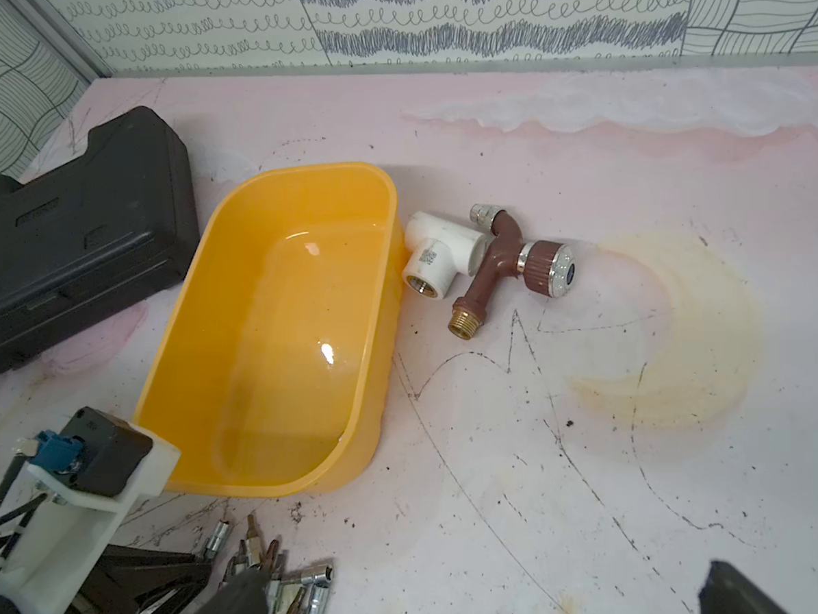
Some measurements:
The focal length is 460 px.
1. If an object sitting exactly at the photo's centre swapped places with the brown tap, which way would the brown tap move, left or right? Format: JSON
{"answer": "left"}
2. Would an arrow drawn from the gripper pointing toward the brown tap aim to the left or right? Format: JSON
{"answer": "right"}
